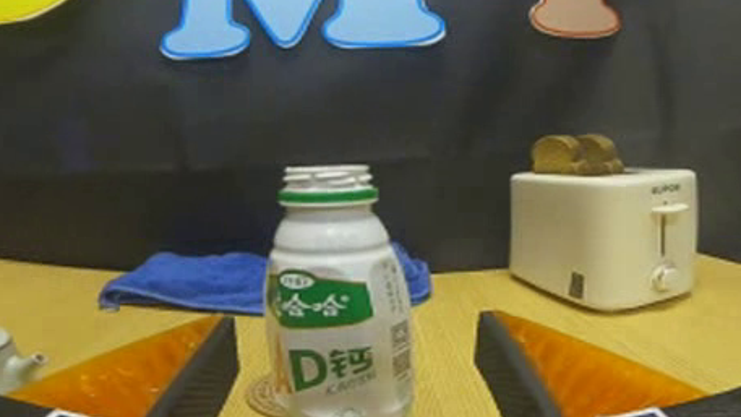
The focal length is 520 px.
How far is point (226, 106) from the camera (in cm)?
67.2
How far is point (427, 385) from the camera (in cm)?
32.4
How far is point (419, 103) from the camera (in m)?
0.701
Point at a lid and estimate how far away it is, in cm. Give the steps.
Position in the image: (334, 184)
Endpoints: (284, 184), (372, 184)
Span in the image = 372 - 284 = 88 px
Physical span ≈ 3.8 cm
Distance = focal length * physical span / span in the image = 520 * 3.8 / 88 = 22.5 cm
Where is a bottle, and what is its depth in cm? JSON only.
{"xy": [334, 273], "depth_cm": 20.0}
